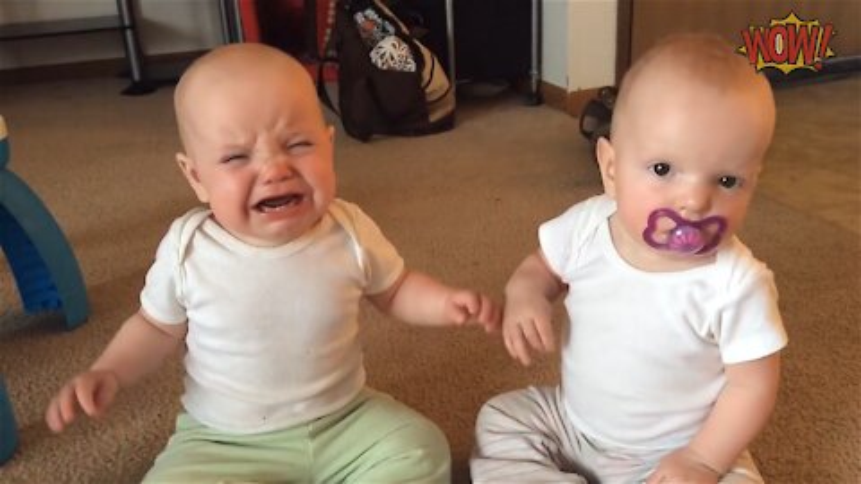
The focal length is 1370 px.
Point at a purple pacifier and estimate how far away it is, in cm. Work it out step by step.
Pixel: (686, 232)
Endpoints: (643, 232), (721, 235)
Span in pixels = sqrt((721 - 643)^2 + (235 - 232)^2) = 78 px
Physical span: about 6.0 cm
Distance from the camera = focal length * physical span / span in pixels = 1370 * 6.0 / 78 = 105.4 cm
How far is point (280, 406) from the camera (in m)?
1.163
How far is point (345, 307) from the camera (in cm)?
116.8
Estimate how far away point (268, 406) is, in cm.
116.0
